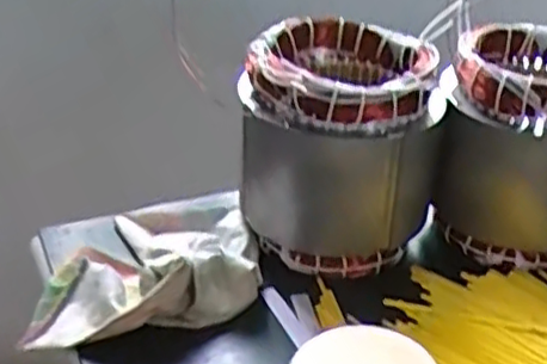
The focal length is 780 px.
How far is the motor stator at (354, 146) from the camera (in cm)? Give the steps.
Endpoints: (341, 18), (341, 277)
True size ≈ 20.7 cm
Apparent size = 277 - 18 = 259 px
Depth = focal length * true size / apparent size = 780 * 20.7 / 259 = 62.3 cm
